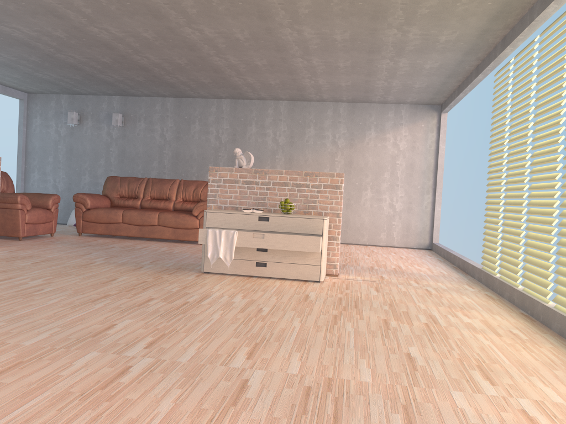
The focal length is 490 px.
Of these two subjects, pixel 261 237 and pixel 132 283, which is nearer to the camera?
pixel 132 283

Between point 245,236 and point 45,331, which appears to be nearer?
point 45,331

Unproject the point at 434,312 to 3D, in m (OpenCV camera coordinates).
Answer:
(1.11, 0.74, 3.61)

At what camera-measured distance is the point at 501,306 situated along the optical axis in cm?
395

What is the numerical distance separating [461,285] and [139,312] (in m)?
3.23

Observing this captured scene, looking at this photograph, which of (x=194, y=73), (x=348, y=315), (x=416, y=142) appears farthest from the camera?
(x=416, y=142)

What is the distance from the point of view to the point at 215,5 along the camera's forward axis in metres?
4.42

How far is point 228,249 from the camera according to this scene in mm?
4455

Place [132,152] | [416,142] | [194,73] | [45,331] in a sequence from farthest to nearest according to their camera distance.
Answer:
[132,152] → [416,142] → [194,73] → [45,331]

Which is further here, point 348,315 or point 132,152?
point 132,152

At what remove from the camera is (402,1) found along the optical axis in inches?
161

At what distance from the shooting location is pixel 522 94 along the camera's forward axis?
167 inches

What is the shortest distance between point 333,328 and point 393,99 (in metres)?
5.88

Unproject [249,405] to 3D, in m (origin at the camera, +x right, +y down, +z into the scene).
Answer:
(-0.13, 0.73, 1.84)

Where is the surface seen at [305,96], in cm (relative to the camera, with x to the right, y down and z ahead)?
(38, -193, 819)

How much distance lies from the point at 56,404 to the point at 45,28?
15.8 feet

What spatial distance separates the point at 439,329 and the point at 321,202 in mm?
2133

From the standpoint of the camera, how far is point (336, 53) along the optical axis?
5.66 metres

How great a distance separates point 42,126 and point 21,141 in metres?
0.49

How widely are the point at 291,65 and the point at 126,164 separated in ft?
14.0

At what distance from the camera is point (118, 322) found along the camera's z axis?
2.87m

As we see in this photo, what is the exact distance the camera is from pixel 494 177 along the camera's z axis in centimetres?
493

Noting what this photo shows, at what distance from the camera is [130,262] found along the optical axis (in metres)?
5.16
